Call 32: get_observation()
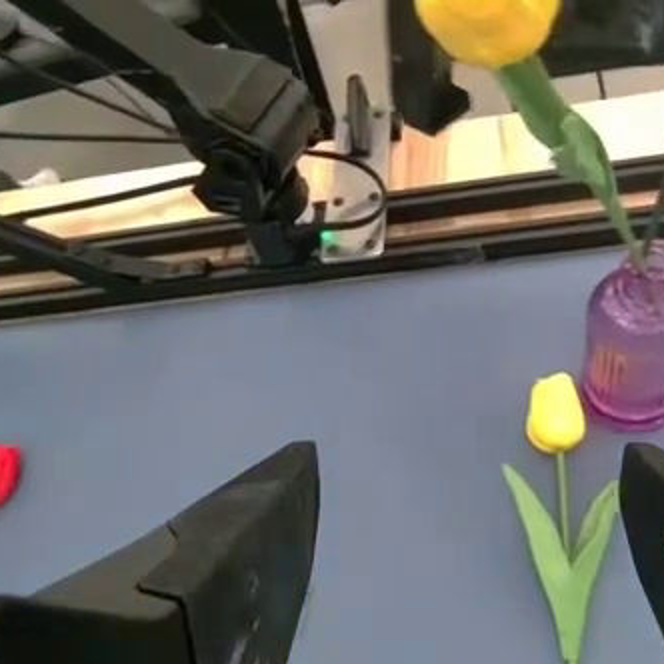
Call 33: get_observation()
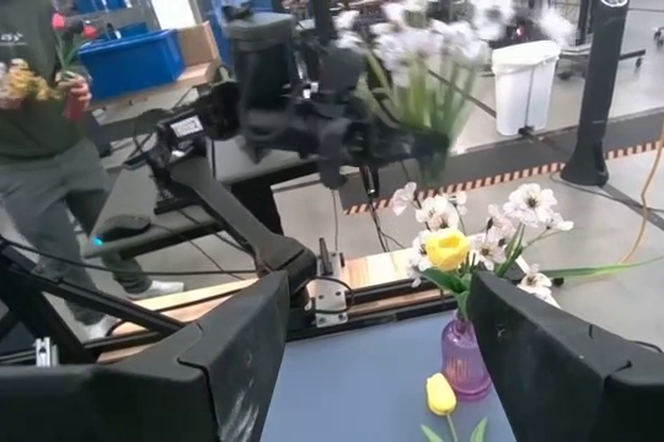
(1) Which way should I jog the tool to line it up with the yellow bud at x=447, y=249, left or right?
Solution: right
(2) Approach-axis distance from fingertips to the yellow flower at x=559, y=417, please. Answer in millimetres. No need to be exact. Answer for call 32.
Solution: 257 mm
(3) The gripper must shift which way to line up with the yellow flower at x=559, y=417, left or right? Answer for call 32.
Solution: right
